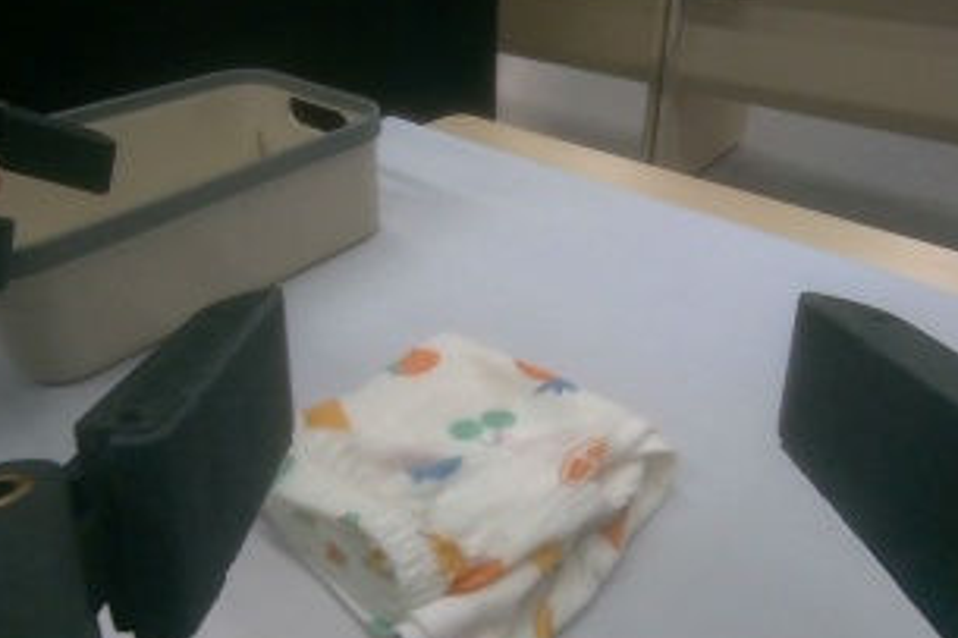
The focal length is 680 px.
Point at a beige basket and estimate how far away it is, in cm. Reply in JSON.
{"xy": [240, 199], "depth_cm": 39.4}
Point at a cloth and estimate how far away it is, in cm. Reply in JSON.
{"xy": [472, 485], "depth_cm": 26.9}
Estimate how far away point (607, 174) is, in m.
0.619
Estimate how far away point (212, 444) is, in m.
0.072
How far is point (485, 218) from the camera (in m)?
0.510
